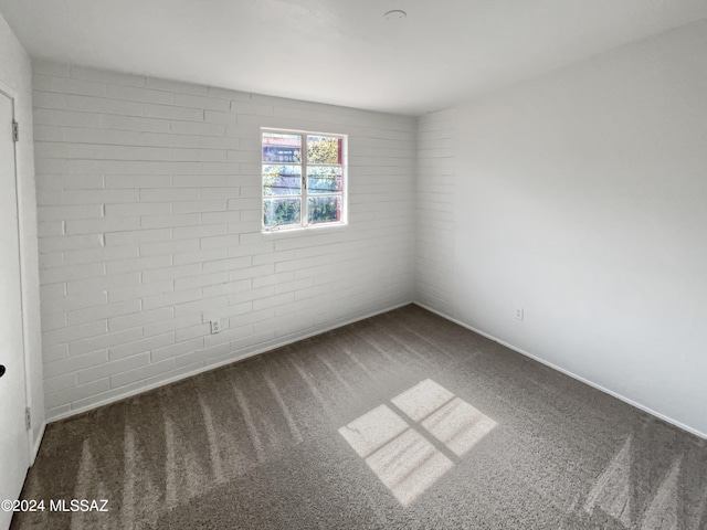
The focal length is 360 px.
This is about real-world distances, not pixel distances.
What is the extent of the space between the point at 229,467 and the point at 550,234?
3053mm

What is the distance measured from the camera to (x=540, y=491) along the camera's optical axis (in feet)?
6.48

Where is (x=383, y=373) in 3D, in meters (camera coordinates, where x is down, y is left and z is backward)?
(0.96, -0.27, -3.18)

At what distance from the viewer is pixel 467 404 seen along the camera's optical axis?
274 centimetres

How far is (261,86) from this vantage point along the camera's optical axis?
2.99 meters

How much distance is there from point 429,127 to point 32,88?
142 inches

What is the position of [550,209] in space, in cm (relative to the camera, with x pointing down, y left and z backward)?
(-49, -172, -314)

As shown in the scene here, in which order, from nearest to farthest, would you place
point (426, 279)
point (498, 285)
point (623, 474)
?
point (623, 474) → point (498, 285) → point (426, 279)

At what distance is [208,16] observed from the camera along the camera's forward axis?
1.80m

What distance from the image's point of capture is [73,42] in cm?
205

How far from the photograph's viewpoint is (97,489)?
1.98 meters

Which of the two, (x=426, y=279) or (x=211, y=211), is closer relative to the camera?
(x=211, y=211)

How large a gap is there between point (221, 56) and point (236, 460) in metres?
2.55

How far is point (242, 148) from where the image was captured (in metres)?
3.18

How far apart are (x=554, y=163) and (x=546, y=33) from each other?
1186mm

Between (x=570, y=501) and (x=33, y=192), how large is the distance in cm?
364

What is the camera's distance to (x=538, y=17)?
194 centimetres

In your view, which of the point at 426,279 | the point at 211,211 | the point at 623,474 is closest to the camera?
the point at 623,474

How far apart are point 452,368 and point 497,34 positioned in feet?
8.41

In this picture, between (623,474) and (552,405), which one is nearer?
(623,474)

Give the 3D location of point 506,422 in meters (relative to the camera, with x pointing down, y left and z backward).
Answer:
(1.11, -1.08, -2.53)

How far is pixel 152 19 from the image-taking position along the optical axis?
5.98 ft
